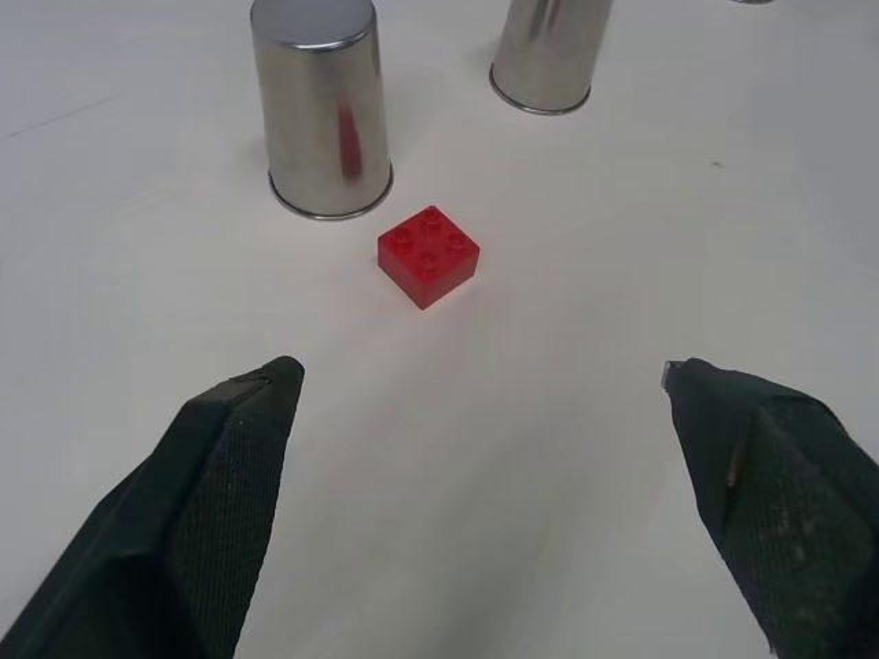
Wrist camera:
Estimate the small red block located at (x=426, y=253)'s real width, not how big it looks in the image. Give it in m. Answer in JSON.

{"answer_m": 0.036}

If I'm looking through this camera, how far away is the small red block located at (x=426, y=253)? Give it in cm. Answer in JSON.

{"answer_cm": 22.6}

